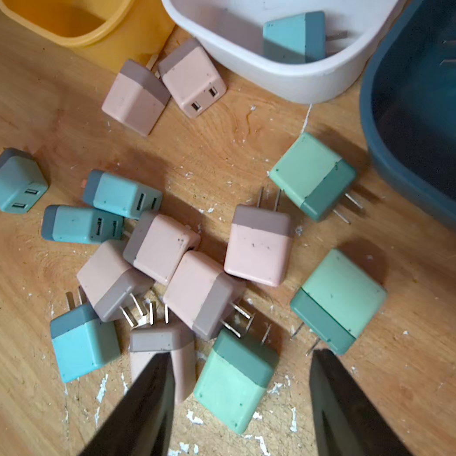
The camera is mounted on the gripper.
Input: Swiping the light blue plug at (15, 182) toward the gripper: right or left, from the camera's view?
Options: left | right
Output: right
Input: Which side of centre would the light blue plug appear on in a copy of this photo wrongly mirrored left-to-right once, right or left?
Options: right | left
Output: right
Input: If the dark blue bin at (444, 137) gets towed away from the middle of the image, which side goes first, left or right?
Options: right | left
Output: right
